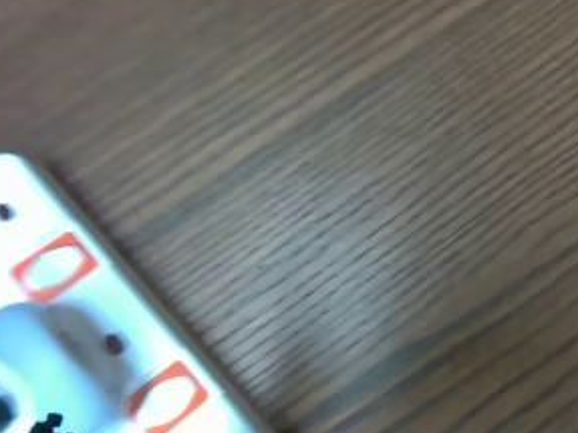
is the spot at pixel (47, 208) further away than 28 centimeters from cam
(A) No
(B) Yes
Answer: (A)
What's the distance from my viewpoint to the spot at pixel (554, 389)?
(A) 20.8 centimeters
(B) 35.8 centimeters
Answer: (A)
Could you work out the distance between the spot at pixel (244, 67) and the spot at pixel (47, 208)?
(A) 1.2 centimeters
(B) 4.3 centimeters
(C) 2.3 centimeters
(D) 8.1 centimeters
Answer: (D)
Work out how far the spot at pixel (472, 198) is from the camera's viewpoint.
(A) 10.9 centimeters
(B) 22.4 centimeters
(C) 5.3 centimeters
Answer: (B)
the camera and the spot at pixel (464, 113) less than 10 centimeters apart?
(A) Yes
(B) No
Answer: (B)
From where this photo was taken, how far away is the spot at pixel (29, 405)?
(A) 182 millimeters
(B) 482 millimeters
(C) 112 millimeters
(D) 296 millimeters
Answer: (A)
